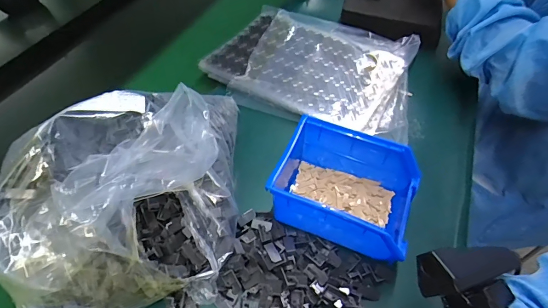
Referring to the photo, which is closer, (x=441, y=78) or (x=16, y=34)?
(x=441, y=78)

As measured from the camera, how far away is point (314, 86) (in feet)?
1.679

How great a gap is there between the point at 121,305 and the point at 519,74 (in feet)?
1.666

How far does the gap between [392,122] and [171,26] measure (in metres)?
0.428

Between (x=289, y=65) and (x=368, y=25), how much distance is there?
0.551 ft

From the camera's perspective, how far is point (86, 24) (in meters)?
0.641

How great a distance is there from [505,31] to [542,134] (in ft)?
0.543

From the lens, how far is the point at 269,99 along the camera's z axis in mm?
490

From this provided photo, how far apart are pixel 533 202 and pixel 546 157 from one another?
12.2 cm

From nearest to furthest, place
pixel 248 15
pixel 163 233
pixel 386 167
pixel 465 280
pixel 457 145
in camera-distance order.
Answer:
1. pixel 465 280
2. pixel 163 233
3. pixel 386 167
4. pixel 457 145
5. pixel 248 15

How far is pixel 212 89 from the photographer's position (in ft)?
1.711

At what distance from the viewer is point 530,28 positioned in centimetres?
42.8

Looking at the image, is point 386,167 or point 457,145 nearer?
point 386,167

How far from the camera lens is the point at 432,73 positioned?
54.6cm

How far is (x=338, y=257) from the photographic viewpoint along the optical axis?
1.157 ft

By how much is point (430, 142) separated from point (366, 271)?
20.5 centimetres

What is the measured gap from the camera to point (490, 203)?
646mm

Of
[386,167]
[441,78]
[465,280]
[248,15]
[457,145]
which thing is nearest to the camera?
[465,280]

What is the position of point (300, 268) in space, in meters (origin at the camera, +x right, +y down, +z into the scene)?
(0.026, 0.109, 0.338)

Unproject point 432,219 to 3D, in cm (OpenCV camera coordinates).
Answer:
(18.2, 7.4, 40.6)

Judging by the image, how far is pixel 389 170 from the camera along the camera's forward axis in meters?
0.393

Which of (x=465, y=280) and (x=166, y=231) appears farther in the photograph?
(x=166, y=231)

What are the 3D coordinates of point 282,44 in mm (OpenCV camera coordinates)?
(13, -176, 569)
